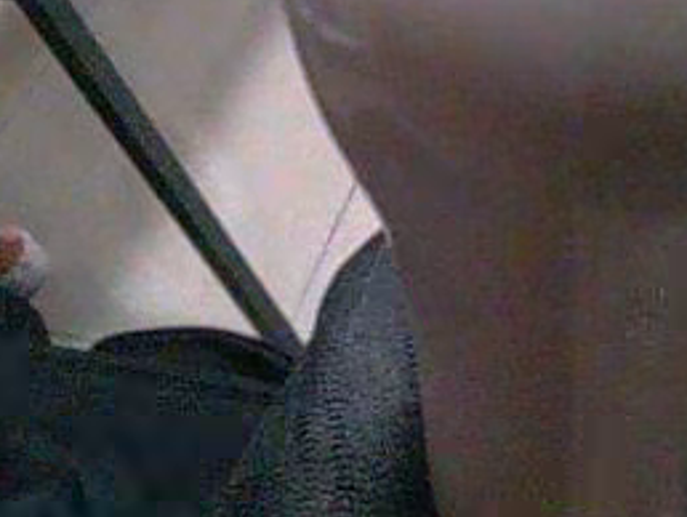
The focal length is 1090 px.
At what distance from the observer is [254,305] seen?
97.8 centimetres

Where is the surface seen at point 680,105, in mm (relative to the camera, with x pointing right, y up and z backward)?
(18, 8, -55)

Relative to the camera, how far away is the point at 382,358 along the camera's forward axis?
6.9 centimetres

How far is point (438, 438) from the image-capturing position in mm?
61

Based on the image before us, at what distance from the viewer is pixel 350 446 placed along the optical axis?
6.4 cm

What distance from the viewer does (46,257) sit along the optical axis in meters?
1.212

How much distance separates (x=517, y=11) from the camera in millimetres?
56

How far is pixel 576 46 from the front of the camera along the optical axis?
55 millimetres

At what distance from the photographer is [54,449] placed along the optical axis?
0.776m

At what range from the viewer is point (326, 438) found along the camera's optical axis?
2.53 inches
